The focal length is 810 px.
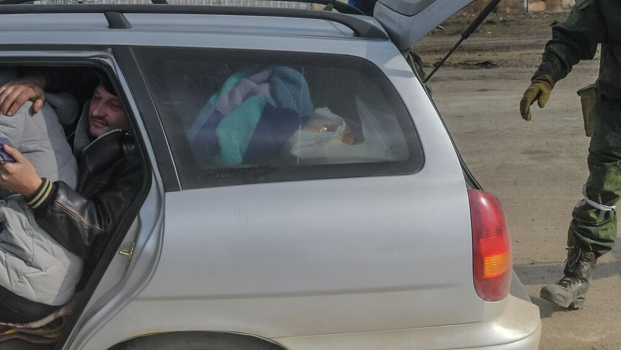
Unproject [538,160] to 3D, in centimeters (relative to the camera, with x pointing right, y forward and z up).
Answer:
(194, 697, 13)

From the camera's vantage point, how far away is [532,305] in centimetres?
283

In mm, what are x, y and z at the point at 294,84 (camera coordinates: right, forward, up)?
(-54, 2616, 293)

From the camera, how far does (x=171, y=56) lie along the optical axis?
8.52 feet

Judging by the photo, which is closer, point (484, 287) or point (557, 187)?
point (484, 287)

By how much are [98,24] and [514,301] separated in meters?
1.72

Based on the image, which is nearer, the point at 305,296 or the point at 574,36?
the point at 305,296

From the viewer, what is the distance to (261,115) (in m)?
2.59

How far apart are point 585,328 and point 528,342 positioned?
1.48m

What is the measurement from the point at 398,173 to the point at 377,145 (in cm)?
12

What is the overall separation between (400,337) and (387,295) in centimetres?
15

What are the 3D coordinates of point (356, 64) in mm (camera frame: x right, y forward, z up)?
(148, 2619, 358)

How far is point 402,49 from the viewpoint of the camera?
2.76 m

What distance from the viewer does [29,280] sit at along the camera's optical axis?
262 cm

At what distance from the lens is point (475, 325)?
2.58m

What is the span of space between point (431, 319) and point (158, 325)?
839 millimetres

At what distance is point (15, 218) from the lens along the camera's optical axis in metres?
2.65

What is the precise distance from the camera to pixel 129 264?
2505 mm

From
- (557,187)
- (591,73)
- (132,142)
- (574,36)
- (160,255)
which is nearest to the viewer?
(160,255)

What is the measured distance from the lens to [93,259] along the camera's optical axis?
272cm

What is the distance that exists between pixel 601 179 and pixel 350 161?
6.93ft

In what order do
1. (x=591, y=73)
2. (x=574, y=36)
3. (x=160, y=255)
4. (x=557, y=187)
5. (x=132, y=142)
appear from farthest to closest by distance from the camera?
(x=591, y=73) → (x=557, y=187) → (x=574, y=36) → (x=132, y=142) → (x=160, y=255)

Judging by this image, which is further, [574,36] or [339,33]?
[574,36]
